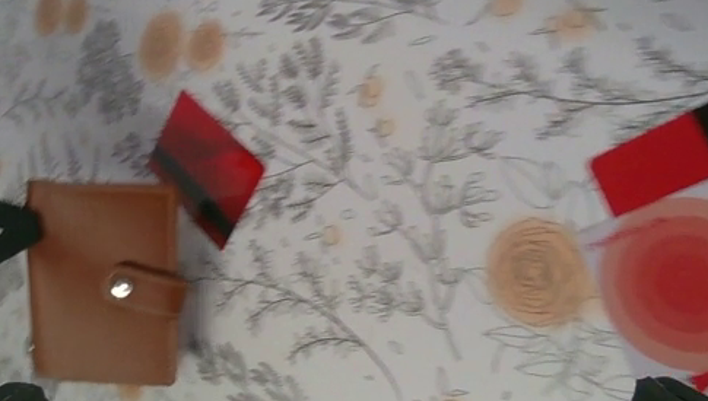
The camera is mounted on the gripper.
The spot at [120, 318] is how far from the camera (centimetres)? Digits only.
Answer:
31.9
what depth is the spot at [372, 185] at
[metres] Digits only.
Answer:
0.276
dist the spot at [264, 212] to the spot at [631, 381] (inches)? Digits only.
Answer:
7.0
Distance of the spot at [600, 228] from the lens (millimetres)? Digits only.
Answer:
219
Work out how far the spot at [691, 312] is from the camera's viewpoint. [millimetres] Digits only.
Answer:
201
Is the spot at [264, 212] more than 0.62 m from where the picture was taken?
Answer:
No
